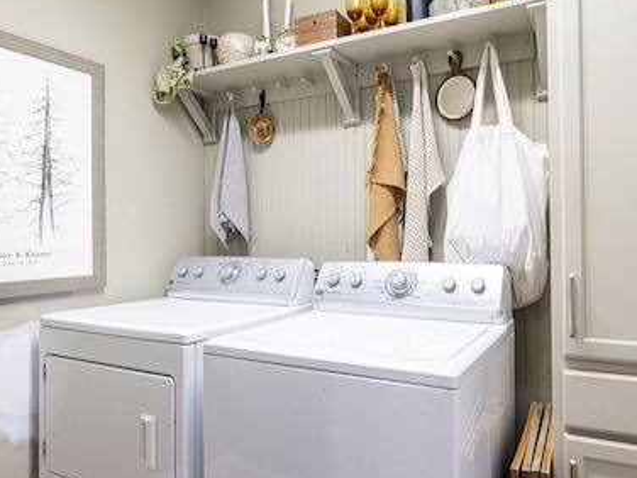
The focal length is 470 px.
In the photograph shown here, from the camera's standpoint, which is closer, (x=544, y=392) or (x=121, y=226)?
(x=544, y=392)

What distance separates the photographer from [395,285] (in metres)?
1.59

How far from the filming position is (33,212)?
181cm

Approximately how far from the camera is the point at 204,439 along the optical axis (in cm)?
130

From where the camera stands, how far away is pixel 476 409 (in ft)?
3.46

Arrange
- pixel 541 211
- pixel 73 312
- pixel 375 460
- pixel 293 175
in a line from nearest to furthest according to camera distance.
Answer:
pixel 375 460, pixel 541 211, pixel 73 312, pixel 293 175

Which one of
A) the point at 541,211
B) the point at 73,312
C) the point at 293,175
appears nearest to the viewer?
the point at 541,211

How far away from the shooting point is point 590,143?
44.5 inches

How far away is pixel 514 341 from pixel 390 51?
123 centimetres

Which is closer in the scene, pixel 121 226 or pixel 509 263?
pixel 509 263

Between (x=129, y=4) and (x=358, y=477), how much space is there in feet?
7.00

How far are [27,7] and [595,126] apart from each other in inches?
76.9

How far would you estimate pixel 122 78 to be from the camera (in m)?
2.14

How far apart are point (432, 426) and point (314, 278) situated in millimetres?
1048

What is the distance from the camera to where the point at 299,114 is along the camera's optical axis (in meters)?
2.23

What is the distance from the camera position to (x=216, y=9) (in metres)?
2.50

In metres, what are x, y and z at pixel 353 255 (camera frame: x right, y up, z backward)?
(0.16, -0.07, -2.08)

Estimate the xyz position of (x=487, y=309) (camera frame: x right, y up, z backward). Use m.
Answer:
(0.53, -0.22, -1.40)

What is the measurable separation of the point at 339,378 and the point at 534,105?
4.12 ft

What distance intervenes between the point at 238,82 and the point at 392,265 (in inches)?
48.9

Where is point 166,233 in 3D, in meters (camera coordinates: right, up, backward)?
(-0.72, 0.03, -2.34)

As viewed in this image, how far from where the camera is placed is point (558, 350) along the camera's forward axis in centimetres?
119
